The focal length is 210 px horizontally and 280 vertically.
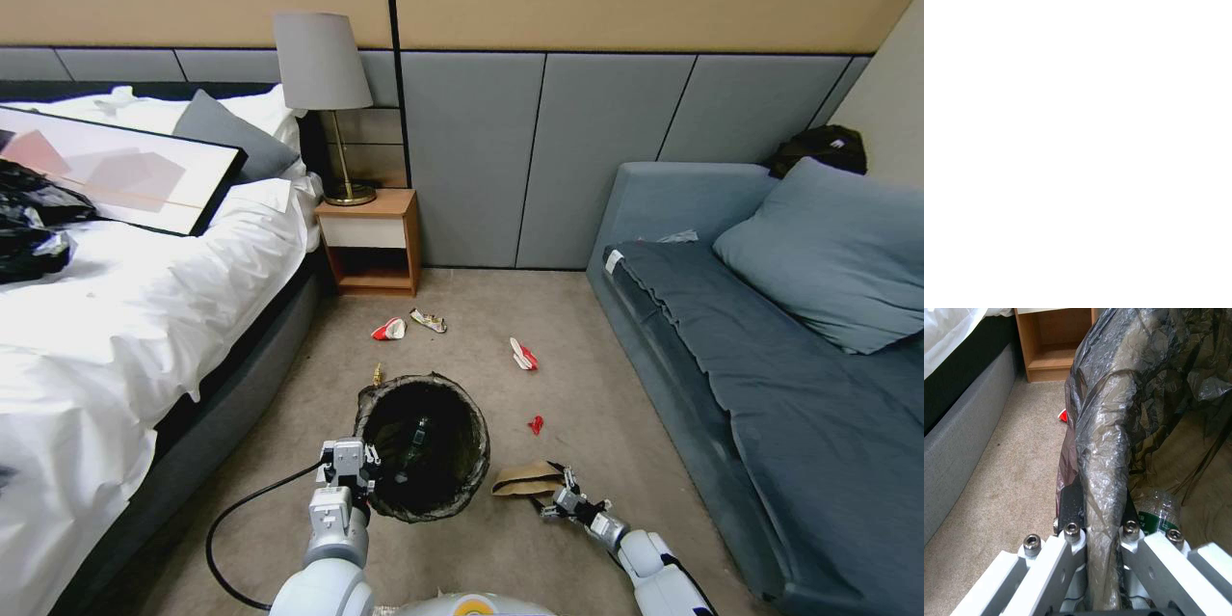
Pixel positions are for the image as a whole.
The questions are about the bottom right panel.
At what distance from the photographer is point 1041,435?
0.821 meters

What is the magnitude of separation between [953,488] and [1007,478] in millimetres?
163

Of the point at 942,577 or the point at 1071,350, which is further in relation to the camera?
the point at 1071,350

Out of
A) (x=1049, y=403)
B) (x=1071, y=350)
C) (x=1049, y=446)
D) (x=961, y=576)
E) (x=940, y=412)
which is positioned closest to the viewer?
(x=961, y=576)

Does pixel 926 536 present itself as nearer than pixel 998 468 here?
Yes

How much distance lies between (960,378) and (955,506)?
32.0 cm

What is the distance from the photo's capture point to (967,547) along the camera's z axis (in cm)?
56.2

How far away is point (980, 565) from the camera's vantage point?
526 millimetres

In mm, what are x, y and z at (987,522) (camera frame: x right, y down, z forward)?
(-268, 134, 604)

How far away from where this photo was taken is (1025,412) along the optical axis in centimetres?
92.5

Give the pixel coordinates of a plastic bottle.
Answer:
(1157, 510)

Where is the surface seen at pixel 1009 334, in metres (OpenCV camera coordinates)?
(-0.315, -0.439, 0.951)

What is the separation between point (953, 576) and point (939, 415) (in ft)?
1.173

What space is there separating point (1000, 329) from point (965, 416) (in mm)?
369

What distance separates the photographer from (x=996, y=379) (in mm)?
849

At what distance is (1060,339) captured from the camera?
3.988ft

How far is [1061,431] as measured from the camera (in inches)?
32.76

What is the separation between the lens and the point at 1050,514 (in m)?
0.604
